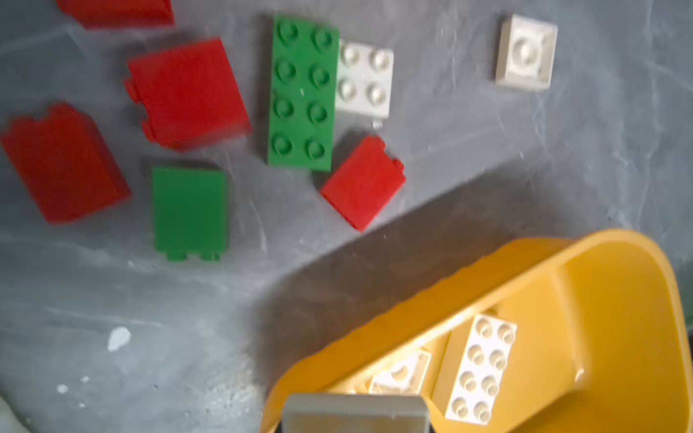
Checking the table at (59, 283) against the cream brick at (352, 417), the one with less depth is the cream brick.
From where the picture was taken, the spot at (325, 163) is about 17.1 cm away.
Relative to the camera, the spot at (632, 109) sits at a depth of 22.6 cm.
